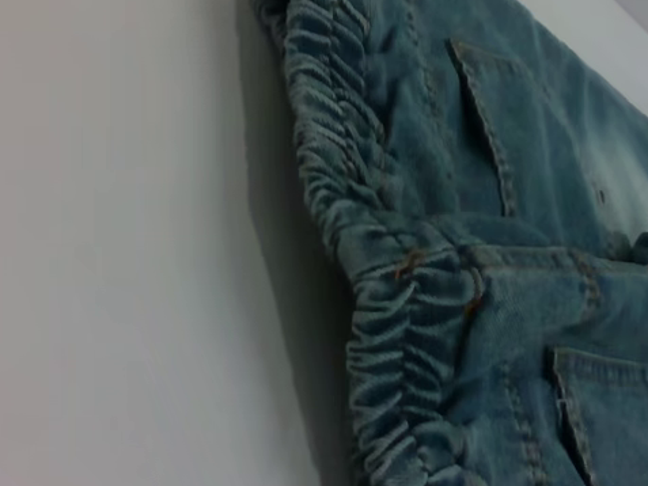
Q1. How far does the waistband seen at (378,262) lie from the point of view of this shot?
A) 159 centimetres B) 45 centimetres C) 85 centimetres D) 24 centimetres
A1. D

Q2. Could you work out the distance between the waistband seen at (378,262) and pixel (295,284)? (in centimeters)
A2. 3 centimetres.

Q3. Depth reading at pixel (607,193)?
A) 103 centimetres B) 47 centimetres C) 70 centimetres
A3. B

Q4. Hey, which is nearer the camera, pixel (75,209) or pixel (421,287)?
A) pixel (75,209) B) pixel (421,287)
A4. A

Q5. Camera-to-pixel (295,284) range?
A) 16 centimetres B) 11 centimetres C) 25 centimetres
A5. C

Q6. Seen from the camera, which is farther off, pixel (237,232) or pixel (588,8)?
A) pixel (588,8) B) pixel (237,232)
A6. A

Q7. What depth does the camera see pixel (252,380) at?
A) 11 centimetres B) 22 centimetres C) 5 centimetres
A7. B

Q8. Between pixel (588,8) and pixel (75,209), what's the distance?
A) 52 centimetres B) 86 centimetres
A8. A

